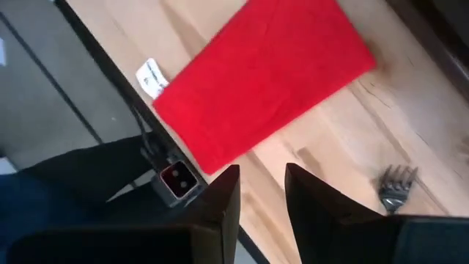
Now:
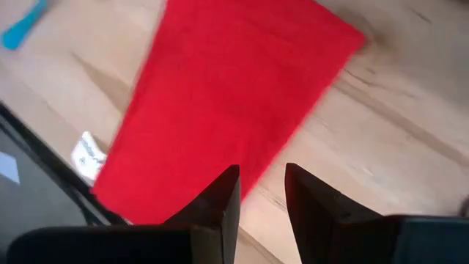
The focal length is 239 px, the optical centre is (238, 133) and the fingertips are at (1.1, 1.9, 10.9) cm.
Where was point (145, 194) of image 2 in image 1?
[194, 119]
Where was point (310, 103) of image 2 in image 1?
[332, 90]
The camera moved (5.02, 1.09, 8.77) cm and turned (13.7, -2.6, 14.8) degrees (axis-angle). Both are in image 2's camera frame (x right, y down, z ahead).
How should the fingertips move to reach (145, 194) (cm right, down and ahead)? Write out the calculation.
In image 1: (194, 119)
Lens distortion: small
Without the rotation = (194, 119) rotated by (-13.7, 2.6, -14.8) degrees = (210, 186)
Shift in x = 210 - 145 = 65 px
Pixels from centre = 210 - 238 = -28 px
Depth = (focal length * move right - pixels from centre * move ahead) / shift = (239 * 5.02 - (-28) * 8.77) / 65 = (1199.78 - (-245.56)) / 65 = 1445.34 / 65 = 22.2 cm
Right of the camera: about -8.8 cm
Down from the camera: about 5.8 cm
From the fingertips = (right, down, depth) - fingertips = (-8.8, 5.8, 22.2) - (1.1, 1.9, 10.9) = (-9.9, 3.9, 11.3) cm
If I closed now, would that point be between the fingertips? no
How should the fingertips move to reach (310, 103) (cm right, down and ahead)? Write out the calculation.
In image 1: (332, 90)
Lens distortion: small
Without the rotation = (332, 90) rotated by (-13.7, 2.6, -14.8) degrees = (335, 123)
Shift in x = 335 - 310 = 25 px
Pixels from centre = 335 - 238 = 97 px
Depth = (focal length * move right - pixels from centre * move ahead) / shift = (239 * 5.02 - 97 * 8.77) / 25 = (1199.78 - 850.69) / 25 = 349.09 / 25 = 14.0 cm
Right of the camera = (x - centre x) * depth / focal length = (310 - 238) * 14.0 / 239 = 4.2 cm
Down from the camera = (y - centre y) * depth / focal length = (103 - 133) * 14.0 / 239 = -1.8 cm
From the fingertips = (right, down, depth) - fingertips = (4.2, -1.8, 14.0) - (1.1, 1.9, 10.9) = (3.1, -3.7, 3.1) cm
If I closed now, would that point be between the fingertips? no
